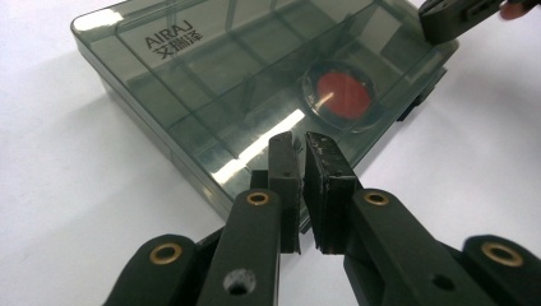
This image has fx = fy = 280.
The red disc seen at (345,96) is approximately 39 mm in width.
